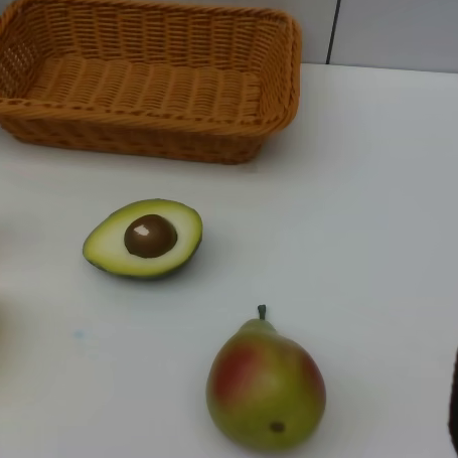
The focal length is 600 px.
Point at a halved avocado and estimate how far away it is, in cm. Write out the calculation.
Pixel: (143, 239)
Opposite edges: (86, 239), (200, 239)
Span in the image = 200 − 86 = 114 px
Real span ≈ 9.0 cm
Depth = focal length × real span / span in the image = 600 × 9.0 / 114 = 47.4 cm
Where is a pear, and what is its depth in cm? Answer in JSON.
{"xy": [265, 388], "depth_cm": 34.7}
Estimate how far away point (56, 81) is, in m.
0.636
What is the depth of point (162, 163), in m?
0.566
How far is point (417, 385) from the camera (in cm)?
41.0
